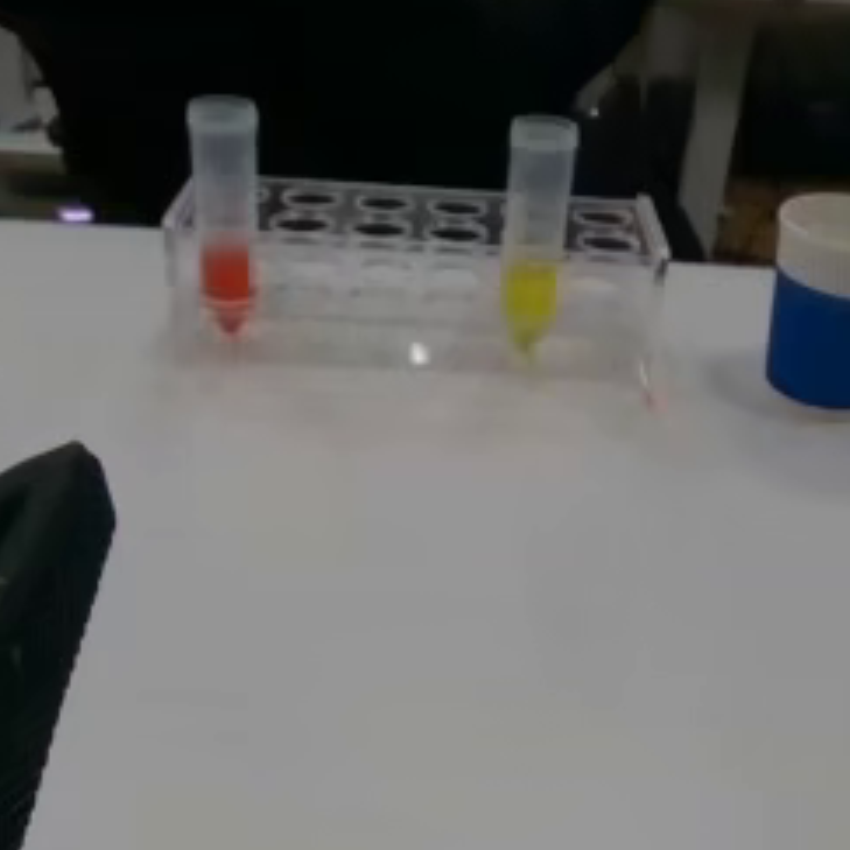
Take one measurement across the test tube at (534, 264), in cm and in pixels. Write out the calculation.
True span: about 11.4 cm
Opposite edges: (528, 355), (545, 118)
Span in the image = sqrt((545 - 528)^2 + (355 - 118)^2) = 238 px
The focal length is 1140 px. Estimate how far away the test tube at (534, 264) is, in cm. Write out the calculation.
Depth = focal length * true span / span in the image = 1140 * 11.4 / 238 = 54.6 cm
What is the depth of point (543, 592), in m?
0.44
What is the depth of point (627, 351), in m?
0.58
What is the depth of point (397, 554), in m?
0.45
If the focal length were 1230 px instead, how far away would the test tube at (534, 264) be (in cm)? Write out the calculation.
Depth = focal length * true span / span in the image = 1230 * 11.4 / 238 = 58.9 cm
